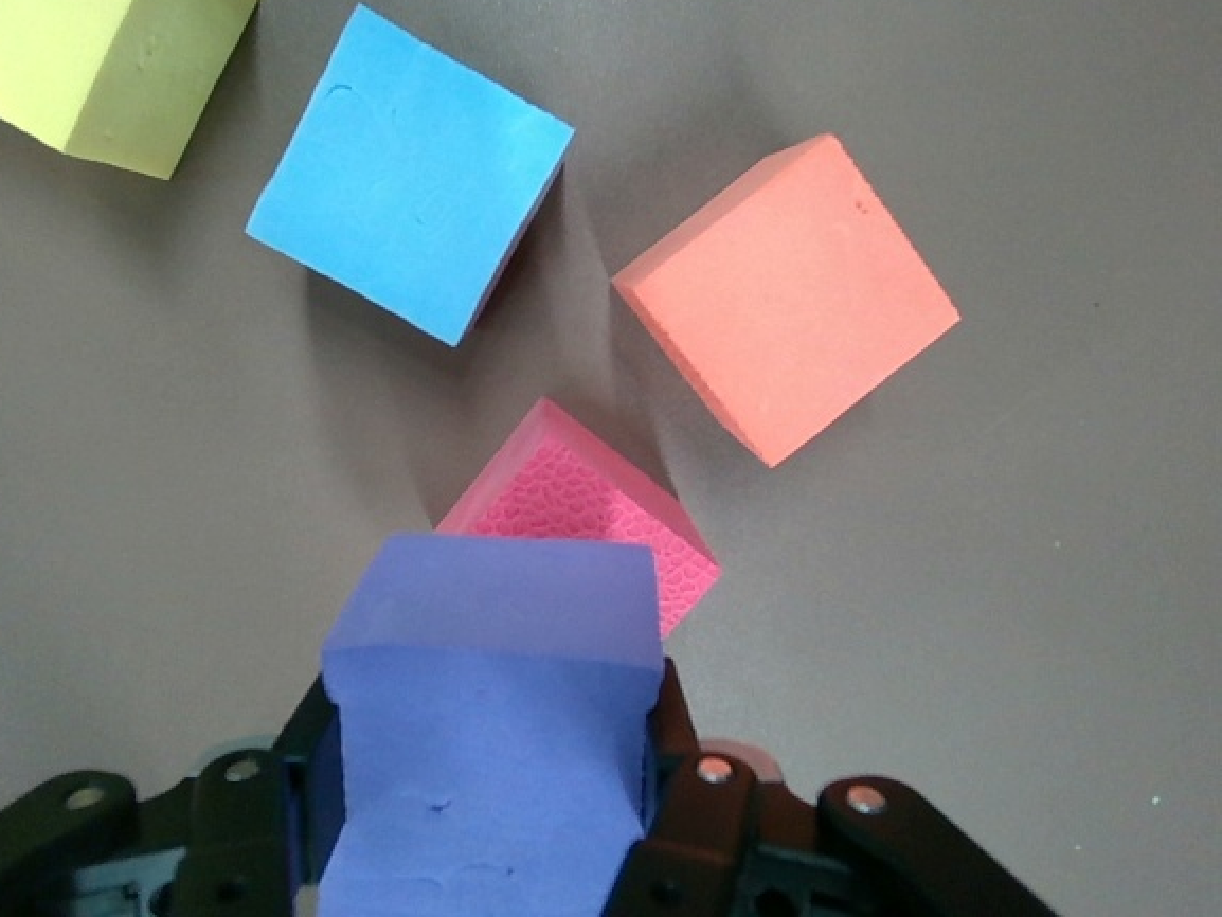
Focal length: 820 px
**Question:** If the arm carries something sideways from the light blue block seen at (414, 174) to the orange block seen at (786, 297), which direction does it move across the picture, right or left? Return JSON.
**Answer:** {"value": "right"}

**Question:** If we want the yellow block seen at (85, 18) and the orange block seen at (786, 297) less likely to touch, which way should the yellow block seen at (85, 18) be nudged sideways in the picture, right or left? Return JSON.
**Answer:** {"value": "left"}

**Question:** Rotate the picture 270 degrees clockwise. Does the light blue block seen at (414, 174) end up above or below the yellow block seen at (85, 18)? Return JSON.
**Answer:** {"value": "above"}

